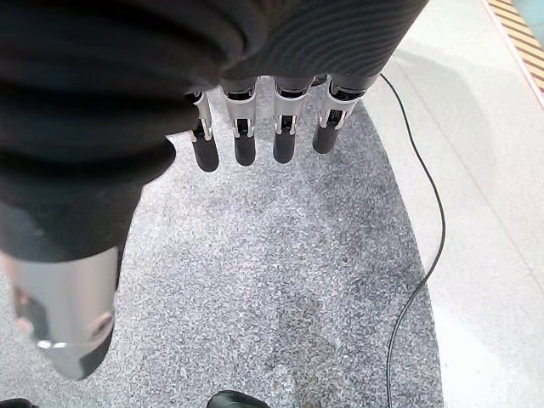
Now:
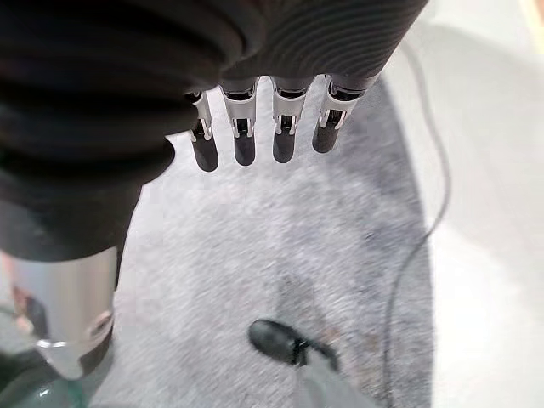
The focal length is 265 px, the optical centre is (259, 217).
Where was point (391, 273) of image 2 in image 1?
[385, 329]
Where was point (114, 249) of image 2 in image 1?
on the gripper
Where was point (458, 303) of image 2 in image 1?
[468, 366]
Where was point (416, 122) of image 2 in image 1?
[403, 152]
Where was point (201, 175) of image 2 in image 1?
[164, 210]
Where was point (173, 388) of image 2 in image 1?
out of view
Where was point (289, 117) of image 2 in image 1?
on the gripper
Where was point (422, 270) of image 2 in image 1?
[422, 325]
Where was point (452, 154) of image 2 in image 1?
[445, 186]
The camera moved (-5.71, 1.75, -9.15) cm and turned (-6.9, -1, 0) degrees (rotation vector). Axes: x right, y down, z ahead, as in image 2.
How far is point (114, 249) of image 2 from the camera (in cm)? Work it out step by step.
Match in image 1: it moves with the camera, so can't triangulate
Depth: about 5.5 cm
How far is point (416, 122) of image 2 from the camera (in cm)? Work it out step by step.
Match in image 1: (403, 152)
Lens distortion: small
Without the rotation = (403, 152) rotated by (6.9, 1, 0) degrees = (415, 116)
Parallax in y = 116 - 122 = -6 px, too small to triangulate
Depth: about 72.2 cm
